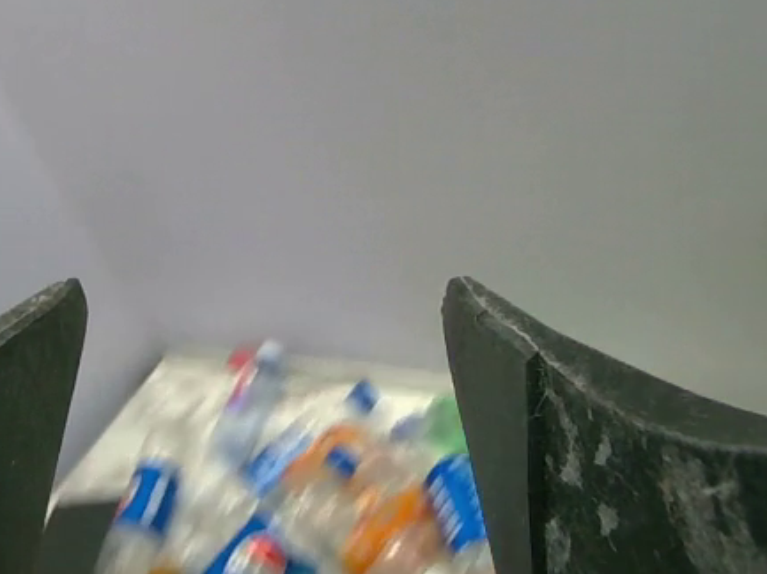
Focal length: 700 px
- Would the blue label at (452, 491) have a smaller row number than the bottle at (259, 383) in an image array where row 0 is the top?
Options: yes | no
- no
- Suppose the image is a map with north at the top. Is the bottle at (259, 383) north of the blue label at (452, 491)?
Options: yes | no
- yes
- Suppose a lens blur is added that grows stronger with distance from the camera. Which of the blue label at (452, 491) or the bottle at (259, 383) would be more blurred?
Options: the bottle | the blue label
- the bottle
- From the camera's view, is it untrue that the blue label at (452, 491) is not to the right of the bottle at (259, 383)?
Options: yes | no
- yes
